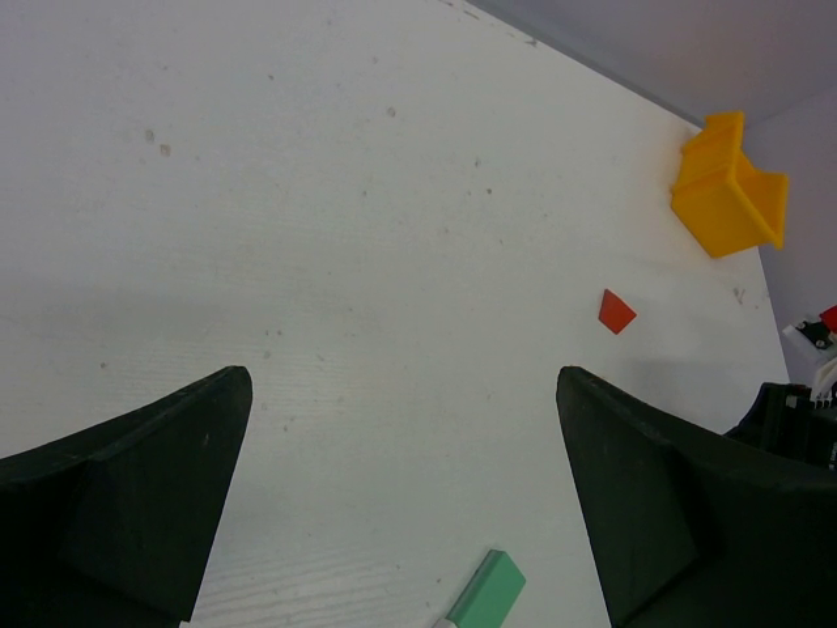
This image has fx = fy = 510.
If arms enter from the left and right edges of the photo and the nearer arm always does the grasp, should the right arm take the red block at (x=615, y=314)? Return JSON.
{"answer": "yes"}
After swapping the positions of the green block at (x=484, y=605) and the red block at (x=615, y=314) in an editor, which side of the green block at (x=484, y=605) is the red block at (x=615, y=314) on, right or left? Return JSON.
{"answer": "left"}
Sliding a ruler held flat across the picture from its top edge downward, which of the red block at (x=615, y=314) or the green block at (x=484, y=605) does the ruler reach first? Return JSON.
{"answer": "the red block"}
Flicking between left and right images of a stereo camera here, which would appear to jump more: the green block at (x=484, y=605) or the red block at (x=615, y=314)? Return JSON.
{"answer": "the green block"}
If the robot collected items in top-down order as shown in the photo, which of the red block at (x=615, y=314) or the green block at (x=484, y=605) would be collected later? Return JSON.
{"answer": "the green block"}
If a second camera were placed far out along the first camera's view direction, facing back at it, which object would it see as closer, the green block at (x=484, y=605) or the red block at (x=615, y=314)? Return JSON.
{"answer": "the red block"}
